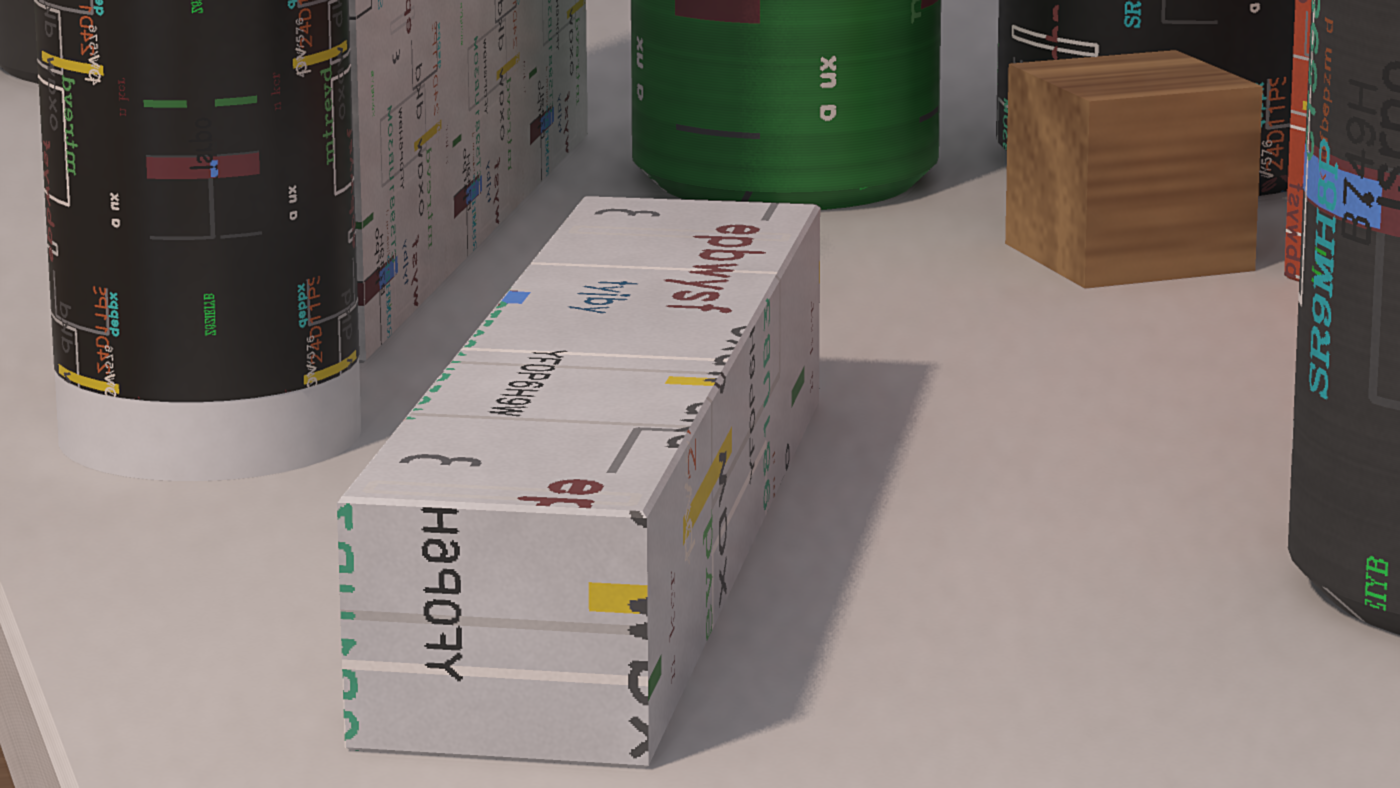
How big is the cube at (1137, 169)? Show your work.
True span: about 5.7 cm
Endpoints: (1007, 167), (1258, 172)
Span in pixels = sqrt((1258 - 1007)^2 + (172 - 167)^2) = 251 px
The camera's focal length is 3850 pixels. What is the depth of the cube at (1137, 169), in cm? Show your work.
Distance from the camera = focal length * true span / span in pixels = 3850 * 5.7 / 251 = 87.4 cm
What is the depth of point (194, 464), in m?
0.70
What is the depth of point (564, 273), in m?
0.69
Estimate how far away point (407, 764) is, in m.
0.57
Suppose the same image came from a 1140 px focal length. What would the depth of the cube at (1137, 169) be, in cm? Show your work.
Distance from the camera = focal length * true span / span in pixels = 1140 * 5.7 / 251 = 25.9 cm
